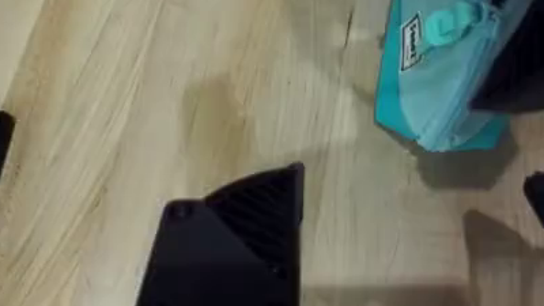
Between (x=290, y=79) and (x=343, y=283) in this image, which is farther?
(x=290, y=79)

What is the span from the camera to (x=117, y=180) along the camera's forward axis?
12.77 inches

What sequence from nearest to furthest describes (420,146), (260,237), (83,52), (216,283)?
(216,283) < (260,237) < (420,146) < (83,52)

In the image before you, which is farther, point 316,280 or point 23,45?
point 23,45

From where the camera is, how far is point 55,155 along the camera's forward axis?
13.26 inches

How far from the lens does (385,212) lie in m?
0.292

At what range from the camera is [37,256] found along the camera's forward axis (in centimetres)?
31.4

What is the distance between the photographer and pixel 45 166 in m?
0.335

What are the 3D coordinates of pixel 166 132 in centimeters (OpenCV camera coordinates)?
(-6.9, -1.3, 33.1)

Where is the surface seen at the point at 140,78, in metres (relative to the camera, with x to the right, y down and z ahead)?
(-0.090, -0.052, 0.349)

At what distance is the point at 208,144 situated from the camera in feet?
1.061

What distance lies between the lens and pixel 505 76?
189 mm

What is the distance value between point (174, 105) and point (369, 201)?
0.473 ft

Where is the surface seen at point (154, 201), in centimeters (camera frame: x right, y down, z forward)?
(-7.3, 3.1, 31.5)

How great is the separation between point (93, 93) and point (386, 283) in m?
0.232

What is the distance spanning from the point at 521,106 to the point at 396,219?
116 mm

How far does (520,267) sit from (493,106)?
0.387ft

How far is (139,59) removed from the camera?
35.4 centimetres

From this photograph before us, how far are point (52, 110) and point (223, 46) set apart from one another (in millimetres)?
125

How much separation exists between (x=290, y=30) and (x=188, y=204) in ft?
0.700

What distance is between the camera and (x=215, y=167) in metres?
0.317

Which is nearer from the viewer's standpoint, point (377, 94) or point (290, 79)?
point (377, 94)

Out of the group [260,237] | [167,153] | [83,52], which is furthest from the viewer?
[83,52]
